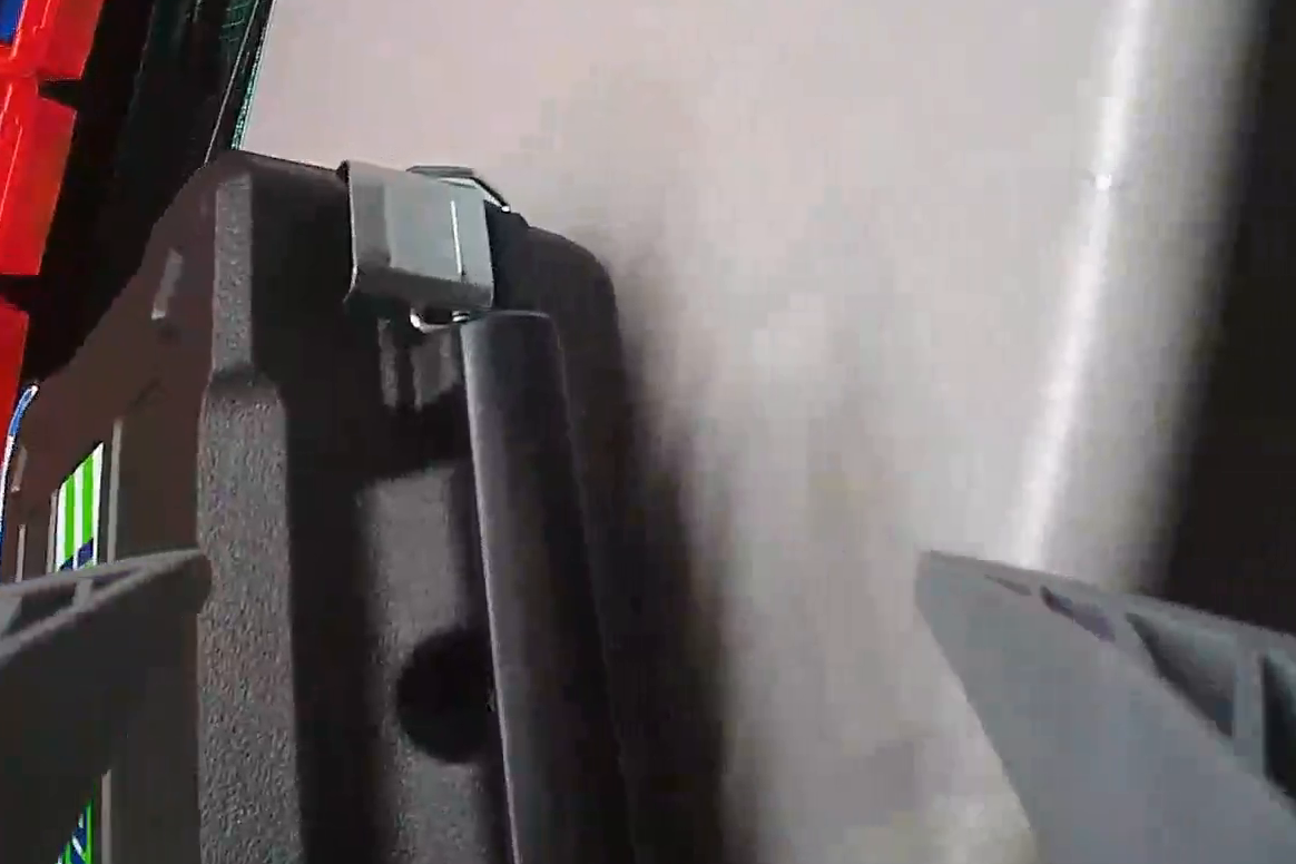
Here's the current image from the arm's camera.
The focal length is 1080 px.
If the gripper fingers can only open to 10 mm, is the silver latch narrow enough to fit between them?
Nope
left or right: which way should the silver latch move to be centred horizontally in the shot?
Right
